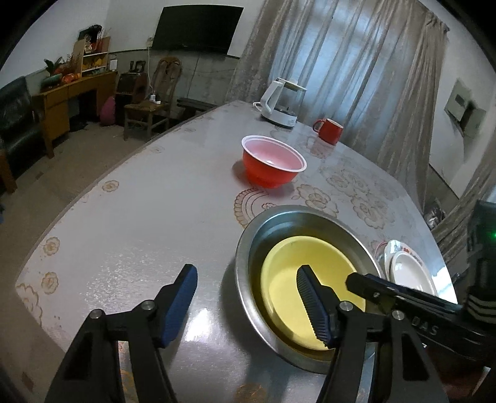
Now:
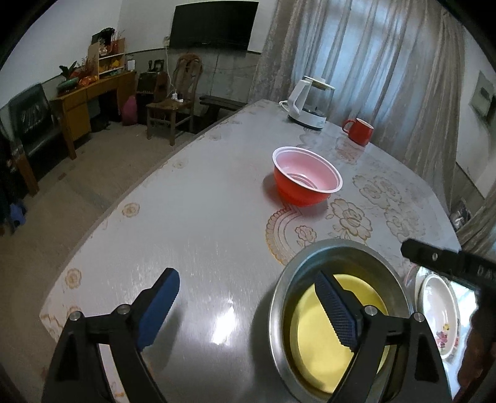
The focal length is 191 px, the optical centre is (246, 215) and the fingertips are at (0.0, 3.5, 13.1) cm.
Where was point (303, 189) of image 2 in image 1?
[269, 168]
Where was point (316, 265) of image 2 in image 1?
[282, 228]
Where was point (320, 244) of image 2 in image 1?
[283, 208]
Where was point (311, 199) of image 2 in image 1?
[277, 179]
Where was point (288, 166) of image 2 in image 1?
[256, 153]
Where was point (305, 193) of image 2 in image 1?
[271, 173]
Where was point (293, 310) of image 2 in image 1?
[260, 271]
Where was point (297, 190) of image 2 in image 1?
[264, 169]
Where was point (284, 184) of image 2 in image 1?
[251, 166]
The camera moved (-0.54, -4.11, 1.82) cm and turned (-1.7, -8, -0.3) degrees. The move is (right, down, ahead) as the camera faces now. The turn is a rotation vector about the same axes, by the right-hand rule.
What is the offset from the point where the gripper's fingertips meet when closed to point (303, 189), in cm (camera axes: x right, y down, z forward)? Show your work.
Same point in image 1: (269, 168)
Lens distortion: small
Without the rotation = (269, 168) rotated by (1.7, 8, 0.3) degrees = (297, 161)
Disparity in y = 161 - 189 = -28 px
Pixels from centre = 161 - 215 = -54 px
Depth = (focal length * move down - pixels from centre * move ahead) / disparity = (191 * (-4.11) - (-54) * 1.82) / (-28) = (-785.01 - (-98.28)) / (-28) = -686.73 / (-28) = 24.5 cm
Right of the camera ~ 7.6 cm
Down from the camera ~ -3.5 cm
Offset = (right, down, depth) - fingertips = (7.6, -3.5, 24.5) - (0.0, 3.5, 13.1) = (7.6, -7.0, 11.4) cm
Is that point where the fingertips would close? no
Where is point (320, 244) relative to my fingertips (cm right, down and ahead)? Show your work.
Same point in image 1: (283, 208)
Lens distortion: small
Without the rotation = (283, 208) rotated by (1.7, 8, 0.3) degrees = (312, 202)
Disparity in y = 202 - 244 = -42 px
Pixels from centre = 202 - 215 = -13 px
Depth = (focal length * move down - pixels from centre * move ahead) / disparity = (191 * (-4.11) - (-13) * 1.82) / (-42) = (-785.01 - (-23.66)) / (-42) = -761.35 / (-42) = 18.1 cm
Right of the camera ~ 7.4 cm
Down from the camera ~ 2.9 cm
Offset = (right, down, depth) - fingertips = (7.4, 2.9, 18.1) - (0.0, 3.5, 13.1) = (7.4, -0.6, 5.0) cm
Is that point where the fingertips would close? no
